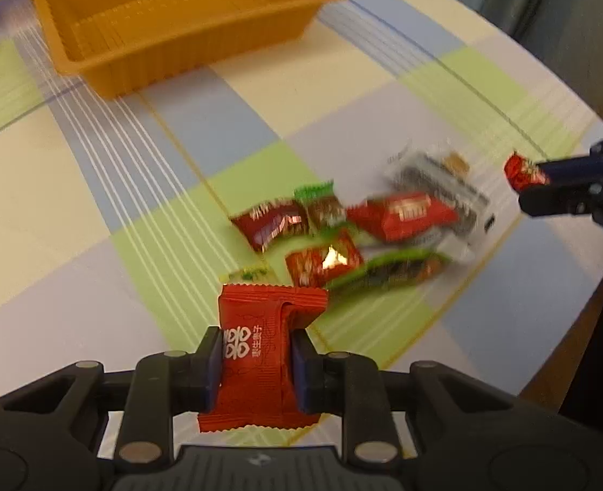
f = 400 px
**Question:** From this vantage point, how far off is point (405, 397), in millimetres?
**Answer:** 94 mm

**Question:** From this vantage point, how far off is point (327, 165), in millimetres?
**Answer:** 299 mm

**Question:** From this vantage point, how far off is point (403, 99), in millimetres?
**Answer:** 347 mm

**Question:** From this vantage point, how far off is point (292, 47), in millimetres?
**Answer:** 368 mm

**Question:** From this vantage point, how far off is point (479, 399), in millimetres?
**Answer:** 81 mm

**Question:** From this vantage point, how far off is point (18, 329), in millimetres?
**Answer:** 209 mm

